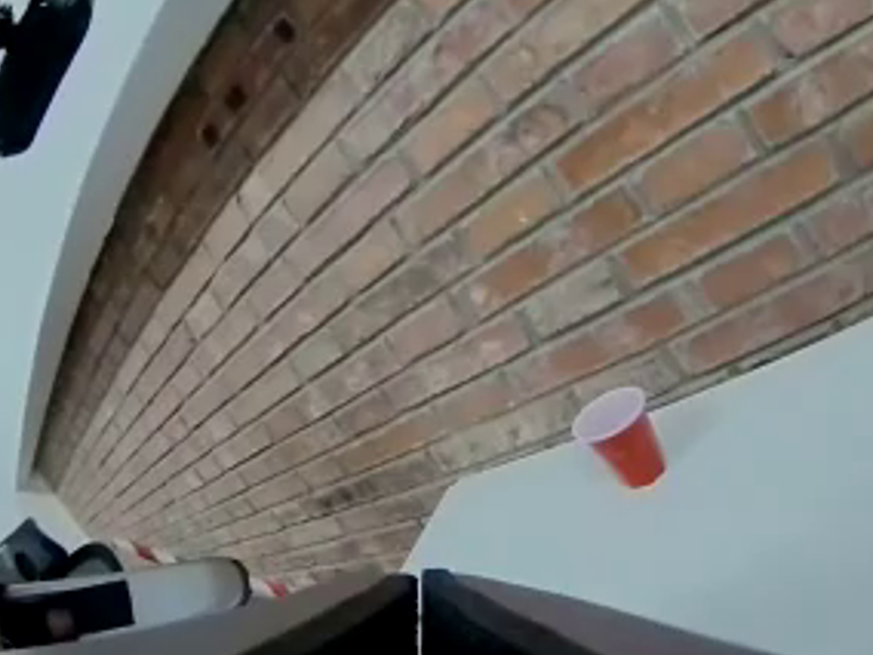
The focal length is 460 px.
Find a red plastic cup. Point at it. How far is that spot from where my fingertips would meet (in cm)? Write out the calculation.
Where the fingertips would meet: at (389, 557), depth ≈ 10.7 cm
Red plastic cup: at (616, 428), depth ≈ 42.3 cm
Forward = object depth − fingertip depth = 42.3 − 10.7 = 31.6 cm
Right of the fingertips ≈ 19.8 cm
Down from the fingertips ≈ 3.3 cm
Total distance = √(forward² + right² + down²) = √(31.6² + 19.8² + 3.3²) = 37.4 cm
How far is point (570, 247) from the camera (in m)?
0.486
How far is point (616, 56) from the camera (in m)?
0.387
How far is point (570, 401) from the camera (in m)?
0.564
